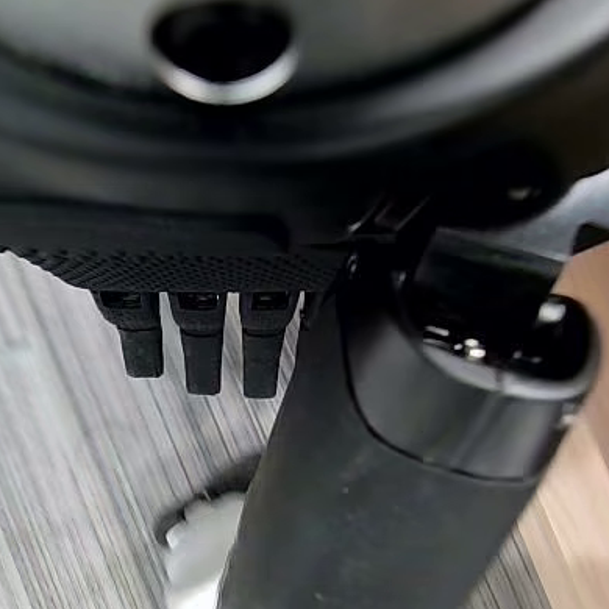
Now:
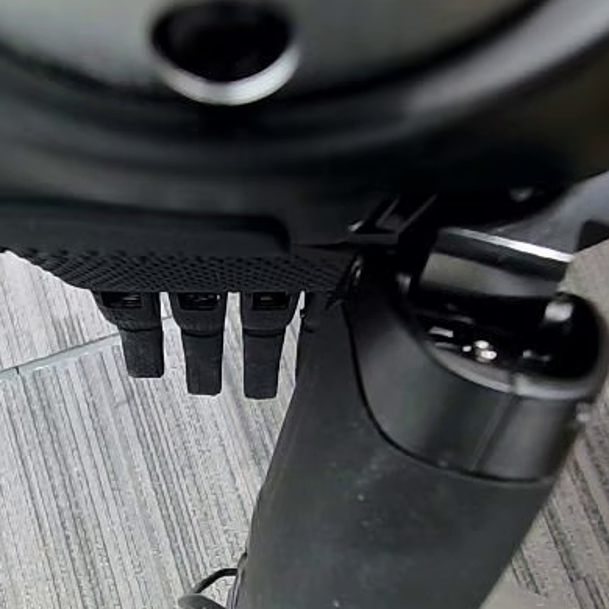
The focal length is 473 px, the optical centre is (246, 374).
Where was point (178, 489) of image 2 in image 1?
[30, 516]
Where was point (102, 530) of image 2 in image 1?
out of view
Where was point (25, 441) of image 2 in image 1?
out of view
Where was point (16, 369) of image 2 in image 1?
out of view
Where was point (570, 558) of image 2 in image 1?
hidden
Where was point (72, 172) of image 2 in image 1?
on the gripper
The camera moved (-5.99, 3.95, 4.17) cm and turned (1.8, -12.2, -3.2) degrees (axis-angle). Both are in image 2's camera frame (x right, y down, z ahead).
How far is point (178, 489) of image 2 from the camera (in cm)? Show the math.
Match in image 1: (30, 516)
Lens distortion: small
With the camera's turn undone = (30, 516) rotated by (-1.8, 12.2, 3.2) degrees = (134, 513)
Shift in x = 134 - 178 = -44 px
Pixels from centre = 134 - 246 = -112 px
Depth = (focal length · move right - pixels from centre · move ahead) / shift = (473 · (-5.99) - (-112) · 4.17) / (-44) = (-2833.27 - (-467.04)) / (-44) = -2366.23 / (-44) = 53.8 cm
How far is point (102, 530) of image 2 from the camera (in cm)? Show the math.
Match in image 1: out of view, so can't triangulate
Depth ≈ 54.4 cm
